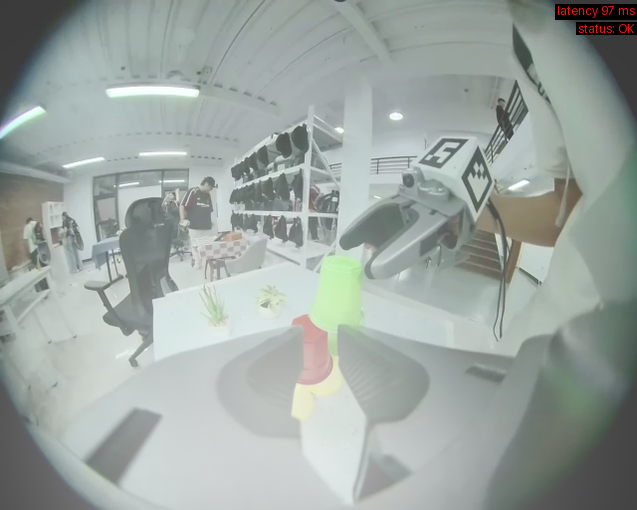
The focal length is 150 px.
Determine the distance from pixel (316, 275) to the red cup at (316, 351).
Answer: 53.2cm
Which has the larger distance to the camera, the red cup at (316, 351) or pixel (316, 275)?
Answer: Pixel (316, 275)
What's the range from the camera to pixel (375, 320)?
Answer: 40.1cm
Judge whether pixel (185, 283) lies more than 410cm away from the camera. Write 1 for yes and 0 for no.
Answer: 0
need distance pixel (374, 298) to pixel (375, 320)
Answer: 12.0cm
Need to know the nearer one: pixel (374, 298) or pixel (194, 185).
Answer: Pixel (374, 298)
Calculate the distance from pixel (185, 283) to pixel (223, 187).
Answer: 384.6cm
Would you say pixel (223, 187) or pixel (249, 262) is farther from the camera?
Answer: Pixel (223, 187)
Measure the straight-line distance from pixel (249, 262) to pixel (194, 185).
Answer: 471.7cm
